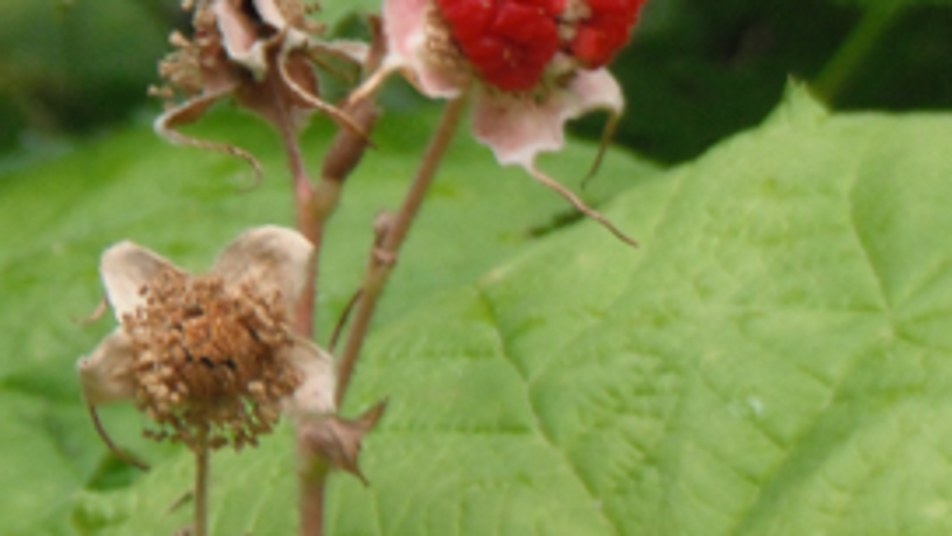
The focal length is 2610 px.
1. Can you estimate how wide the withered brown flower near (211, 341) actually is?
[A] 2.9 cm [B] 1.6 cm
B
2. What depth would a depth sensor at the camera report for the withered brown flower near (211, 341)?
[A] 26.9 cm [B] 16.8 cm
B
